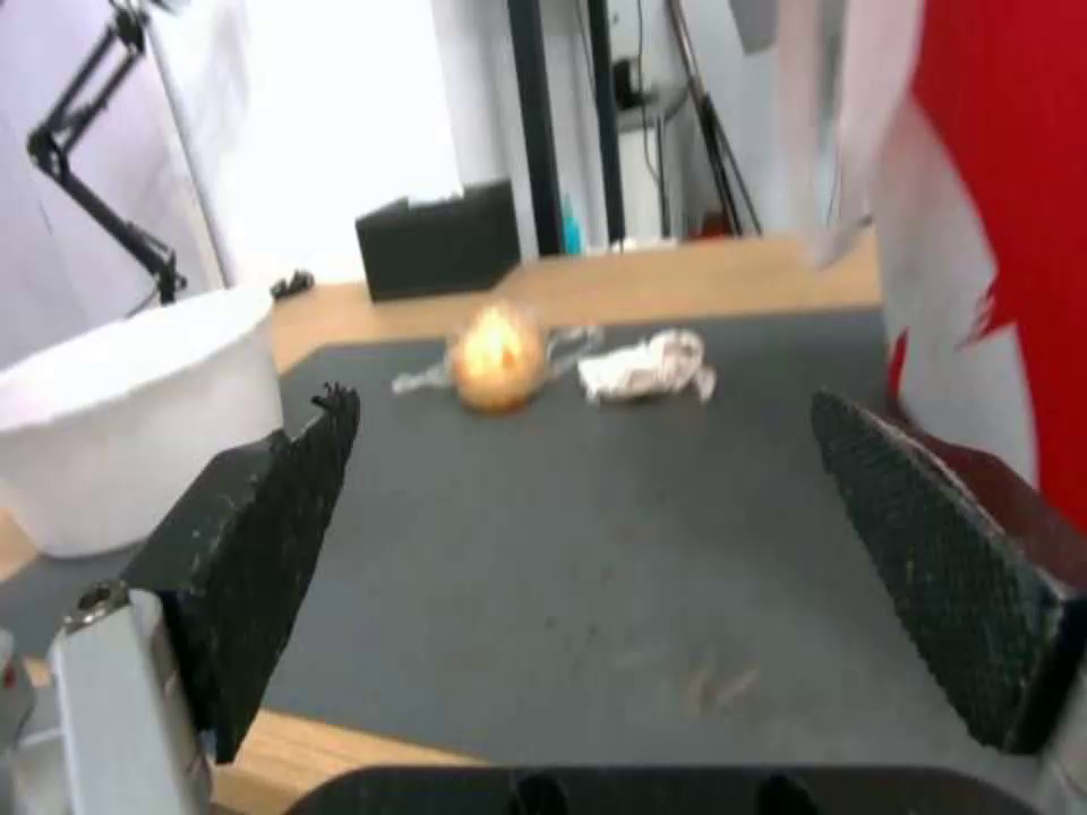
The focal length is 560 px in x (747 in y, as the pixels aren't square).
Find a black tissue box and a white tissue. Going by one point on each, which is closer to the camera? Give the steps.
Black tissue box: at (443, 247), depth ≈ 76.0 cm
White tissue: at (662, 363), depth ≈ 42.1 cm
Comparison: 42.1 < 76.0
Answer: white tissue
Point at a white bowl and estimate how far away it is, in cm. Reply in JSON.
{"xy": [114, 417], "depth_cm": 36.0}
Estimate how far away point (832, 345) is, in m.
0.441
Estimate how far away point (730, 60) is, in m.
2.696
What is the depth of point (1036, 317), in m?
0.166
